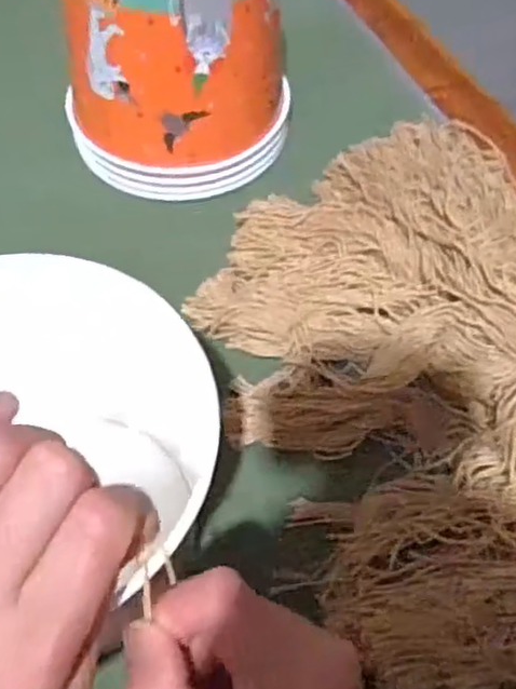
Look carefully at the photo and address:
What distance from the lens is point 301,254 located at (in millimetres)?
464

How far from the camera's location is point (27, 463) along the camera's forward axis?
0.20 metres

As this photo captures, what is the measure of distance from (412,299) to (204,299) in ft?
0.41

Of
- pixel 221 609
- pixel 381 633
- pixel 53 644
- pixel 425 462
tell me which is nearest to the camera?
pixel 53 644

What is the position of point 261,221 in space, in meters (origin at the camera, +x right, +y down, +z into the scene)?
(0.002, -0.079, 0.475)

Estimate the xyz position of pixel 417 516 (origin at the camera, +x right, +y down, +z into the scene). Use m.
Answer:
(0.082, 0.089, 0.370)

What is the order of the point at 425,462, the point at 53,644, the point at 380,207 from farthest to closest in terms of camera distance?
the point at 380,207 > the point at 425,462 > the point at 53,644

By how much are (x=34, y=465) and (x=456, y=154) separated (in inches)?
15.09

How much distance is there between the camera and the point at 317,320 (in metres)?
0.42

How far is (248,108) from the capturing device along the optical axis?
49.4cm

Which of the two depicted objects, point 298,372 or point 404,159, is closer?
point 298,372

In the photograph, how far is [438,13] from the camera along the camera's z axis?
117.0cm

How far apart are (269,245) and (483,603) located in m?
0.25

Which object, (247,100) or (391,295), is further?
(247,100)

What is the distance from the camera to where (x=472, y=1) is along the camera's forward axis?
1151 millimetres

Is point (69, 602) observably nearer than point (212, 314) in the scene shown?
Yes

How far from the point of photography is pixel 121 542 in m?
0.20

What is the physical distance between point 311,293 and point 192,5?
17.8 cm

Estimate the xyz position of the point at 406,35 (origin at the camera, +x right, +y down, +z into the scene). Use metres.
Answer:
(0.127, -0.264, 0.634)

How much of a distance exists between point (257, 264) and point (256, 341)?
2.11 inches

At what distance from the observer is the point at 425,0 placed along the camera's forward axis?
1.16 m

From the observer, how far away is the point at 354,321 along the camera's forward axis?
1.377 feet

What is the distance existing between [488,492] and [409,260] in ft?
0.46
